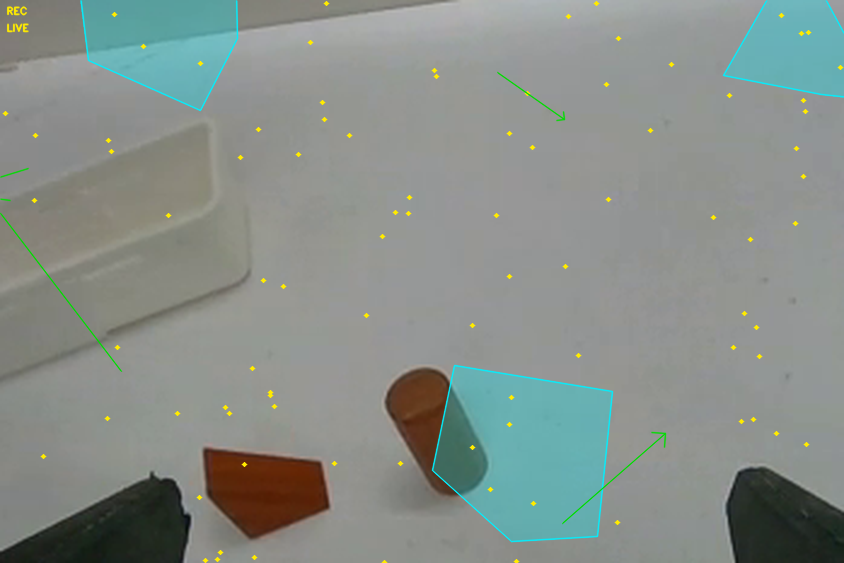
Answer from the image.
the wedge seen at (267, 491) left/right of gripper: left
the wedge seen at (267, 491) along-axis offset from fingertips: 157 mm
